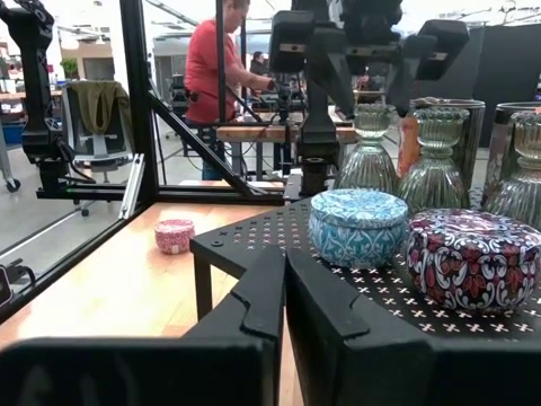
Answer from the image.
For this image, determine the depth of the surface at (205, 187). In cm, please. Roughly is fine. Leave out the unit.
83

For this image, determine the depth of the surface at (174, 323). In cm, please. Roughly is fine. Leave out the unit.
39

For this image, determine the depth of the surface at (175, 46). In cm, please. Roughly is fine. Leave out the unit.
384

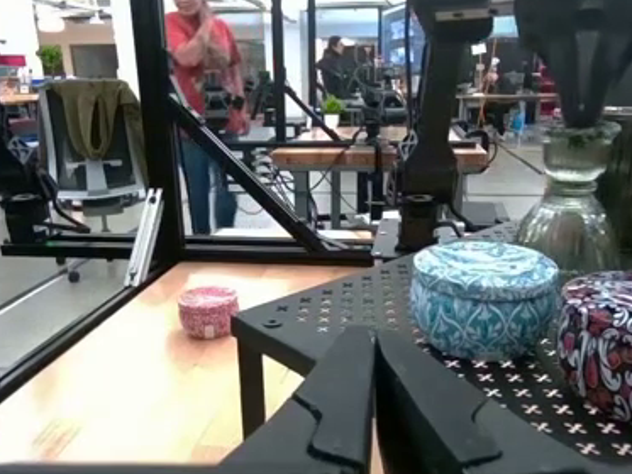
For this image, determine the depth of the surface at (39, 393). In cm, please. Roughly is fine. Leave out the unit.
46

For this image, determine the depth of the surface at (326, 412). In cm, please. Roughly is fine. Leave out the unit.
7

For this image, determine the depth of the surface at (449, 447). In cm, please. Roughly is fine. Leave out the unit.
6

